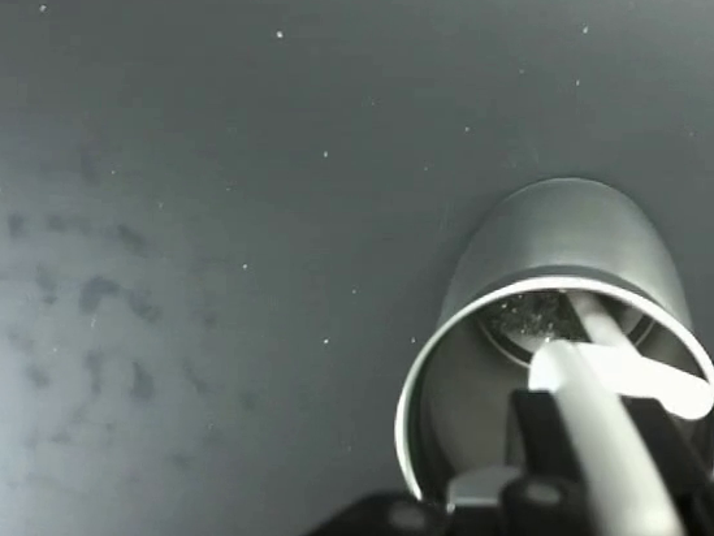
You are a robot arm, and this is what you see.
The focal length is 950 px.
Depth reading at the brush near 610,480? about 13.2 centimeters
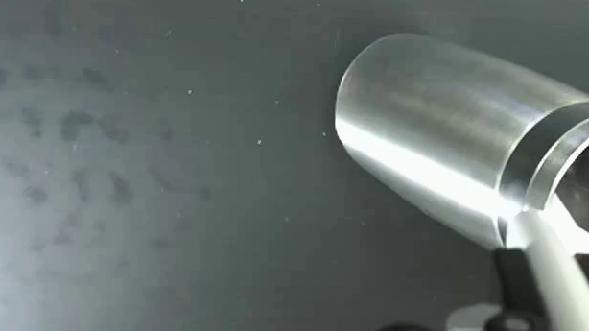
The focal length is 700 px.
Depth reading at the white brush near 574,314? about 12.5 centimeters
